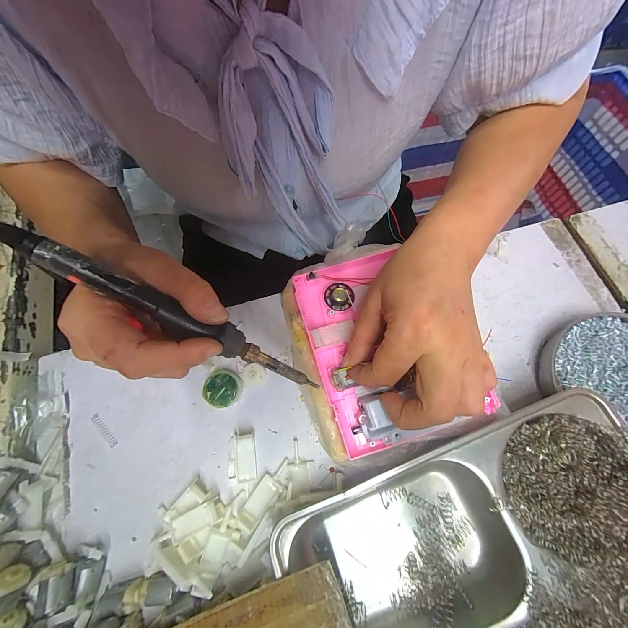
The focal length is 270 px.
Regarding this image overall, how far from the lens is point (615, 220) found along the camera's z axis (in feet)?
1.046

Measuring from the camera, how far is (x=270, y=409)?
26.2cm

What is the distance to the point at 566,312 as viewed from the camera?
29.1 cm

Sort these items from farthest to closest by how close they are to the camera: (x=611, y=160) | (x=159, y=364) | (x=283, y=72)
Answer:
(x=611, y=160)
(x=283, y=72)
(x=159, y=364)

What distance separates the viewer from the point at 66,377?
27.3 centimetres

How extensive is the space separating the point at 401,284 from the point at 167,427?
0.812 ft

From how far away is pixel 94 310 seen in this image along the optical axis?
0.144 meters

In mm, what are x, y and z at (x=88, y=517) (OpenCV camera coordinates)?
(-195, 175, 235)

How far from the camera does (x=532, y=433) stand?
0.216m

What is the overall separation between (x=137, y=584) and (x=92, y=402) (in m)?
0.156

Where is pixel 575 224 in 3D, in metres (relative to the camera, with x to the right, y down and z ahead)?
(0.306, -0.105, 0.318)

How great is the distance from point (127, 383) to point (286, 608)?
0.748ft

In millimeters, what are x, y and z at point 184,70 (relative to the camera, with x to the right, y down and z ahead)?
(-82, -153, 171)

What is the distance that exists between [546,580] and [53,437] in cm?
41.2

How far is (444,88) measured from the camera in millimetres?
227

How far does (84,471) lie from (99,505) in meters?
0.033

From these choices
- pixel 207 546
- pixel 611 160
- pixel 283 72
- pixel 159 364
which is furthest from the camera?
pixel 611 160

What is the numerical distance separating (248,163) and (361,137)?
0.313 ft

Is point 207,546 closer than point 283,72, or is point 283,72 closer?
point 283,72

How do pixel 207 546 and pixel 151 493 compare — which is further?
pixel 151 493

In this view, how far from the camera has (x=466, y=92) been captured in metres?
0.230

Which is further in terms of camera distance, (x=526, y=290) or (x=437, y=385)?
(x=526, y=290)

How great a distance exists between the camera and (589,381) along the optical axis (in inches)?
9.74
